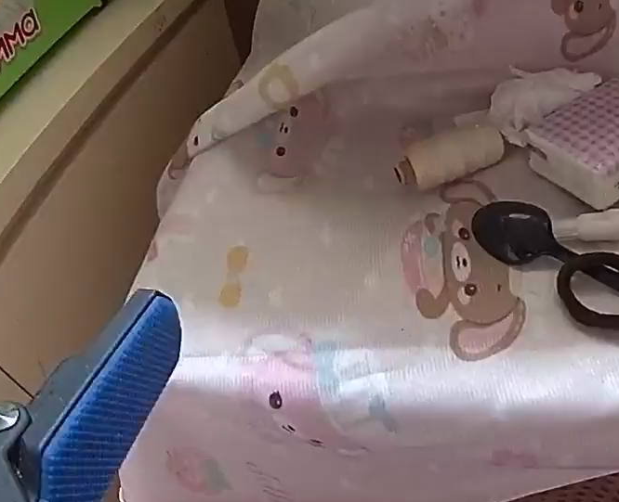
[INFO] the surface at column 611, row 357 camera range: 8 inches
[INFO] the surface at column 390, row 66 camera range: 12 inches
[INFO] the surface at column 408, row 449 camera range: 8 inches
